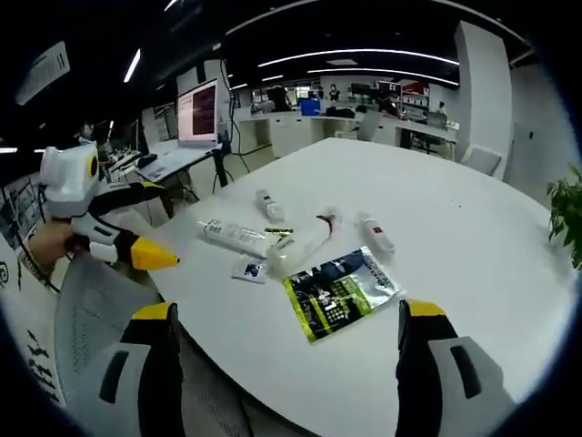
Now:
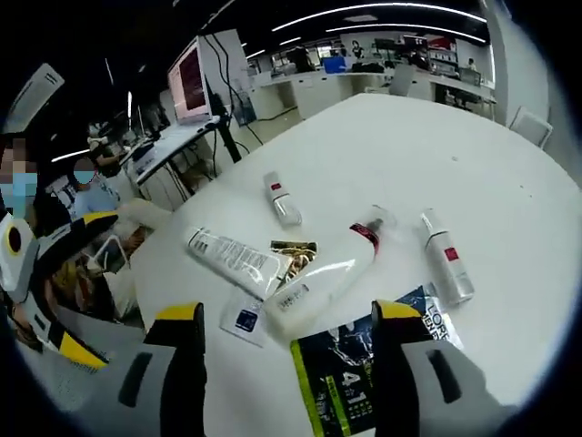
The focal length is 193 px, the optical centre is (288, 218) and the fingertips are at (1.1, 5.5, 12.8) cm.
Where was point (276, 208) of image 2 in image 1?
[267, 210]
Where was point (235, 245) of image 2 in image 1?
[242, 228]
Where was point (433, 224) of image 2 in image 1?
[365, 217]
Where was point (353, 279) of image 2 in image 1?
[318, 245]
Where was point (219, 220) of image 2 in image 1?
[222, 218]
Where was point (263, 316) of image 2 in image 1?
[264, 266]
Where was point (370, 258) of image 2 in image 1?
[327, 234]
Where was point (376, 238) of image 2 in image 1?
[330, 223]
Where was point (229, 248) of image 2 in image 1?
[237, 229]
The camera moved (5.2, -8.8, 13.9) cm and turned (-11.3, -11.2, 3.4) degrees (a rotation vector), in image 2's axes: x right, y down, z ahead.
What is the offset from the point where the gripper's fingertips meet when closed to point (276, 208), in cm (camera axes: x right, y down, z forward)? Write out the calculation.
Same point in image 1: (267, 210)
Lens distortion: small
Without the rotation = (267, 210) rotated by (11.3, 11.2, -3.4) degrees = (303, 171)
Shift in y = 171 − 208 = -37 px
Pixels from centre = 171 − 218 = -47 px
Depth = (focal length × move down − pixels from centre × move ahead) ÷ shift = (193 × (-8.8) − (-47) × 13.9) ÷ (-37) = (-1698.4 − (-653.3)) ÷ (-37) = -1045.1 ÷ (-37) = 28.2 cm
Right of the camera = (x − centre x) × depth ÷ focal length = (276 − 288) × 28.2 ÷ 193 = -1.8 cm
Down from the camera = (y − centre y) × depth ÷ focal length = (208 − 218) × 28.2 ÷ 193 = -1.5 cm
From the fingertips = (right, down, depth) − fingertips = (-1.8, -1.5, 28.2) − (1.1, 5.5, 12.8) = (-2.9, -7.0, 15.4) cm
Between the fingers? no
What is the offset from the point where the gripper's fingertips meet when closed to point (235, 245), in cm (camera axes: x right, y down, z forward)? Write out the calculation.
Same point in image 1: (242, 228)
Lens distortion: small
Without the rotation = (242, 228) rotated by (11.3, 11.2, -3.4) degrees = (280, 191)
Shift in y = 191 − 245 = -54 px
Pixels from centre = 191 − 218 = -27 px
Depth = (focal length × move down − pixels from centre × move ahead) ÷ shift = (193 × (-8.8) − (-27) × 13.9) ÷ (-54) = (-1698.4 − (-375.3)) ÷ (-54) = -1323.1 ÷ (-54) = 24.5 cm
Right of the camera = (x − centre x) × depth ÷ focal length = (235 − 288) × 24.5 ÷ 193 = -6.7 cm
Down from the camera = (y − centre y) × depth ÷ focal length = (245 − 218) × 24.5 ÷ 193 = 3.4 cm
From the fingertips = (right, down, depth) − fingertips = (-6.7, 3.4, 24.5) − (1.1, 5.5, 12.8) = (-7.8, -2.1, 11.7) cm
Between the fingers? no
